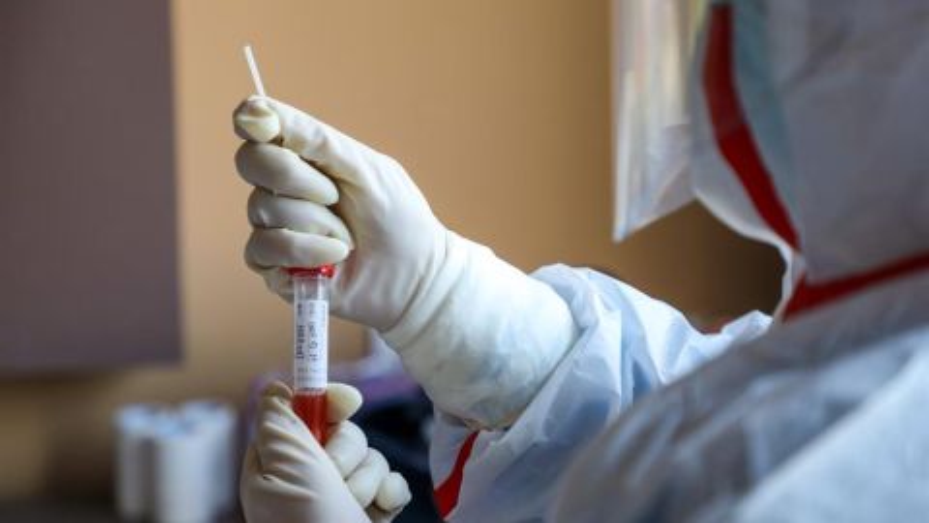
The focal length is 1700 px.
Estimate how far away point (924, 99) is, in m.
0.621
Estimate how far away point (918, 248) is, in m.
0.630
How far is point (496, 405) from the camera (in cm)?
89.3
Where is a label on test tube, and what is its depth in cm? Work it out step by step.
Location: (310, 345)
Opposite edges: (310, 388), (312, 301)
Span in pixels = √((312 - 310)² + (388 - 301)²) = 87 px
Actual span ≈ 4.2 cm
Distance = focal length · actual span / span in pixels = 1700 · 4.2 / 87 = 82.1 cm
